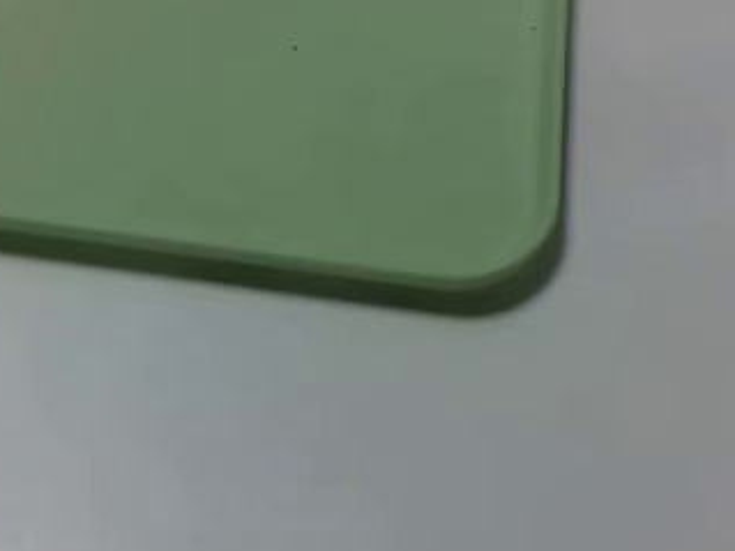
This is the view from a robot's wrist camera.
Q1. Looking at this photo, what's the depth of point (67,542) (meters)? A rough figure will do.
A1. around 0.36 m

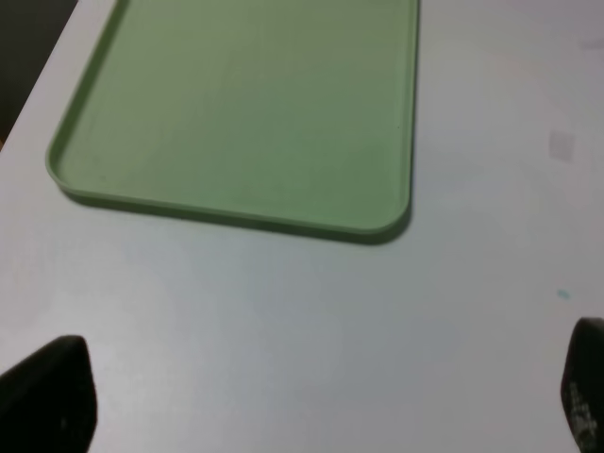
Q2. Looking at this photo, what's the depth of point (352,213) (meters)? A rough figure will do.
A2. around 0.41 m

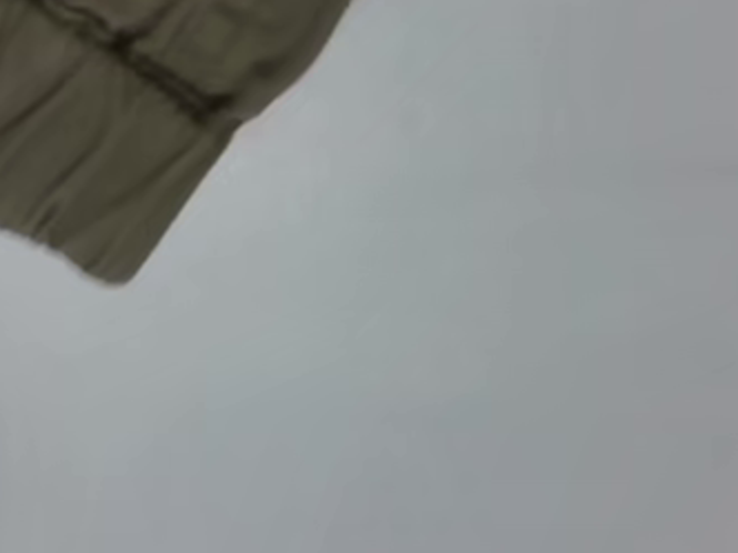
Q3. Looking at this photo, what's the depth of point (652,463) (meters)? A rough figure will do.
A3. around 0.29 m

